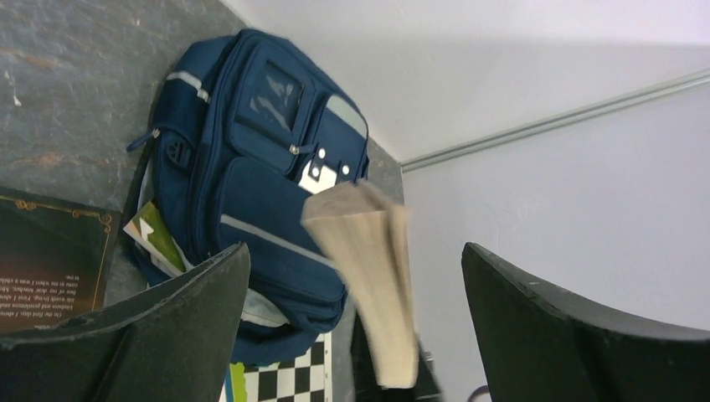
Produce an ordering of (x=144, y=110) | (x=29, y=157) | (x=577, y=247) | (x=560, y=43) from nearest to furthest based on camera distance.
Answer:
(x=29, y=157) < (x=144, y=110) < (x=560, y=43) < (x=577, y=247)

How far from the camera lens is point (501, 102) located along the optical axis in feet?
2.964

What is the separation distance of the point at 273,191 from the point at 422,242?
0.654 metres

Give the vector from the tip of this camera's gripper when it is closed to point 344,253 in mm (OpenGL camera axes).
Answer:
(-9, -15, -88)

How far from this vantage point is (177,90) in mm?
422

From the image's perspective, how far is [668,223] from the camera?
2.529ft

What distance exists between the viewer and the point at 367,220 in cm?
22.9

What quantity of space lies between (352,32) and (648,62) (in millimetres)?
658

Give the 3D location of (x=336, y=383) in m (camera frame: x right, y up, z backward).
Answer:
(-0.042, -0.316, -0.629)

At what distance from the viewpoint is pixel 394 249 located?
0.233m

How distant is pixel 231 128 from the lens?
452mm

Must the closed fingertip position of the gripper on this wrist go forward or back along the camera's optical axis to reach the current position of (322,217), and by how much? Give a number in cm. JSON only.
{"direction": "forward", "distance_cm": 8.6}

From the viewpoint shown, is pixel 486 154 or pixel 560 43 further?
pixel 486 154

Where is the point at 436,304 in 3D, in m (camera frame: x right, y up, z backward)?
(0.204, -0.275, -0.972)

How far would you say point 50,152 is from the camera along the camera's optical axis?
1.125ft

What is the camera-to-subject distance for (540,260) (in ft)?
2.883

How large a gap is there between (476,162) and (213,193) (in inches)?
32.32

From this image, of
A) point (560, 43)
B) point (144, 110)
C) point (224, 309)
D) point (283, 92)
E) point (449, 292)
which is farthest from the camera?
point (449, 292)

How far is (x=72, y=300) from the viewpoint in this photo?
1.058 ft

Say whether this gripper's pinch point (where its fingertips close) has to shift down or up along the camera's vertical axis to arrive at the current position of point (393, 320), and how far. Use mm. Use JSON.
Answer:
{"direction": "down", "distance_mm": 60}

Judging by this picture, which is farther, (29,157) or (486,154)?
(486,154)

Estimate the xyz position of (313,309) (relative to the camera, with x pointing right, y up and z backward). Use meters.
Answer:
(-0.062, -0.141, -0.474)

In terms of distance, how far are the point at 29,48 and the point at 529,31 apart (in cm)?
77.0

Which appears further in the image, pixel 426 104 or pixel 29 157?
pixel 426 104

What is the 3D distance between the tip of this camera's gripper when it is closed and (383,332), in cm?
12.0

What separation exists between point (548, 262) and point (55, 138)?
0.937m

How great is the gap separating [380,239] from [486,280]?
4.58 inches
